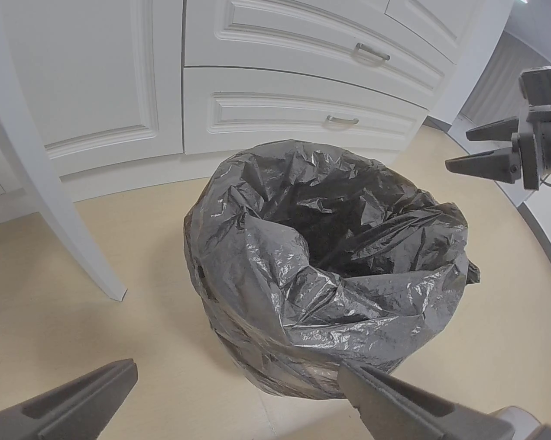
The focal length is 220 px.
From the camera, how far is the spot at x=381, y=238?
226mm
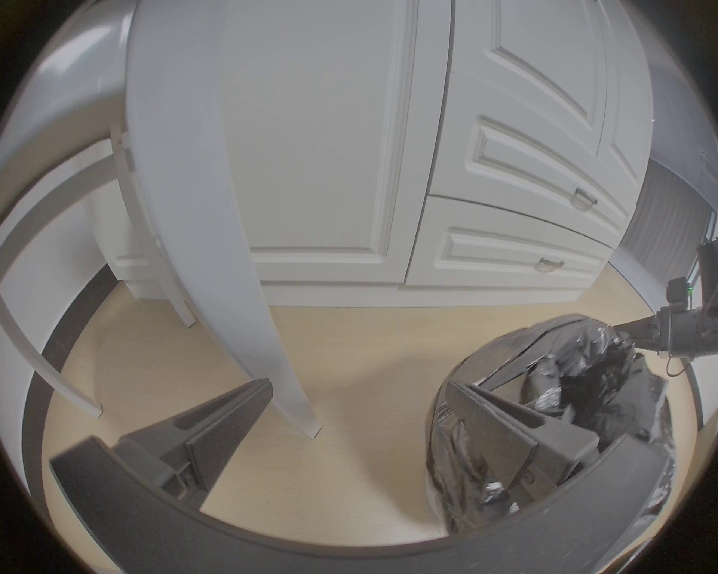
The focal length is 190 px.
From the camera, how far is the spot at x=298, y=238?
313mm
